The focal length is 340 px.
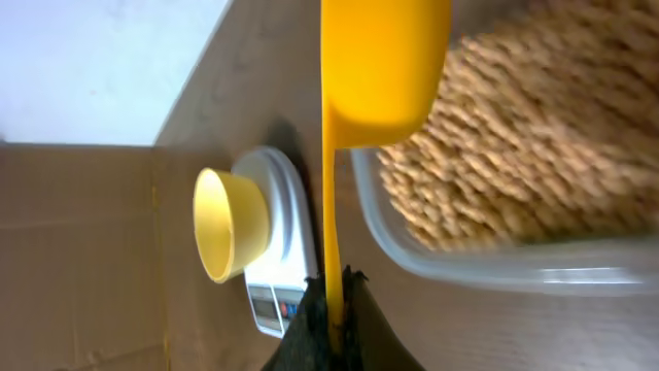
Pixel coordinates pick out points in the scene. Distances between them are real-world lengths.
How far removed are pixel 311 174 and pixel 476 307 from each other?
199 millimetres

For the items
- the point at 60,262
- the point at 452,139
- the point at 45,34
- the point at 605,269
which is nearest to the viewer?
the point at 605,269

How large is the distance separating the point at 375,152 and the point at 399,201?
0.030m

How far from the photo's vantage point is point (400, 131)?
103 mm

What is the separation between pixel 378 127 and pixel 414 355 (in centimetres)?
21.4

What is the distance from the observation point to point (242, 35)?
0.478 m

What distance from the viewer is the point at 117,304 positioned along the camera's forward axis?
0.938 m

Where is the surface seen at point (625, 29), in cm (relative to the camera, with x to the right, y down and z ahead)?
(10.5, -5.4, 11.6)

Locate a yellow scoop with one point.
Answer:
(381,62)

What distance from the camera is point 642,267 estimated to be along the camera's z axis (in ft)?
0.305

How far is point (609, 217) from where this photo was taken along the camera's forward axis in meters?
0.121

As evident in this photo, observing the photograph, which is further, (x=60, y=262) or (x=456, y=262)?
(x=60, y=262)

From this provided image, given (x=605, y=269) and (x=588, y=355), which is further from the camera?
(x=588, y=355)

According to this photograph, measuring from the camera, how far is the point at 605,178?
122mm

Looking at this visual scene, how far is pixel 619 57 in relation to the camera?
118 millimetres

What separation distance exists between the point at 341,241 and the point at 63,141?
3.221 feet

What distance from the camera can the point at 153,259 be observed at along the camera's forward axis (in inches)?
39.84

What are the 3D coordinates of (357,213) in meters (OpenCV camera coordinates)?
(0.028, 0.026, 0.295)
